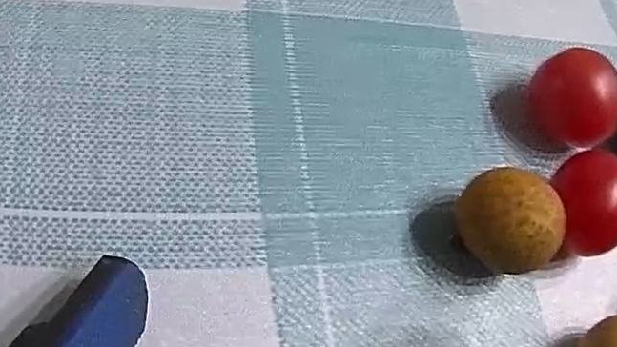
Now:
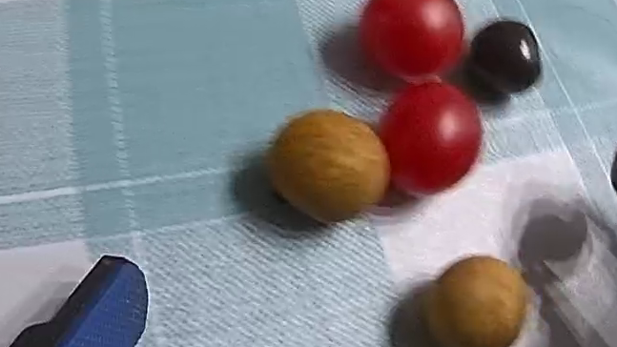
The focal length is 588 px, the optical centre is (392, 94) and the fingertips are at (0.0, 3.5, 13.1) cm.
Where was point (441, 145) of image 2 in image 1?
[608, 211]
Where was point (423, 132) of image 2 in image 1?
[594, 197]
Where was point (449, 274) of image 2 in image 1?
[598, 330]
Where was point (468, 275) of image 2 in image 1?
out of view
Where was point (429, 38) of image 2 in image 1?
[597, 108]
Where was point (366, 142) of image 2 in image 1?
[554, 203]
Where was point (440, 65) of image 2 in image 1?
[603, 134]
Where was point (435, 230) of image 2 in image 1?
[588, 288]
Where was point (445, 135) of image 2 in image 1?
[612, 203]
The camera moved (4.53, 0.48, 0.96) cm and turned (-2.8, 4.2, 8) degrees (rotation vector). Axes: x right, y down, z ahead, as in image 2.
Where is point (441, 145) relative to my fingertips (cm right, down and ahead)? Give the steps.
Same point in image 1: (608, 211)
Lens distortion: too large to triangulate
Depth by eye: about 16.9 cm
Right of the camera = (x - centre x) * depth / focal length = (441 - 392) * 16.9 / 588 = 1.4 cm
Down from the camera = (y - centre y) * depth / focal length = (145 - 94) * 16.9 / 588 = 1.5 cm
Offset = (right, down, depth) - fingertips = (1.4, 1.5, 16.9) - (0.0, 3.5, 13.1) = (1.4, -2.0, 3.8) cm
Would closing now pinch that exact spot? no
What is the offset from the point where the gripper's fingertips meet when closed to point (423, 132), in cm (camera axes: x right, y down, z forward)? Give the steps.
Same point in image 1: (594, 197)
Lens distortion: too large to triangulate
Depth by eye: about 17.0 cm
Right of the camera = (x - centre x) * depth / focal length = (423 - 392) * 17.0 / 588 = 0.9 cm
Down from the camera = (y - centre y) * depth / focal length = (132 - 94) * 17.0 / 588 = 1.1 cm
Offset = (right, down, depth) - fingertips = (0.9, 1.1, 17.0) - (0.0, 3.5, 13.1) = (0.9, -2.4, 3.9) cm
Would closing now pinch that exact spot? no
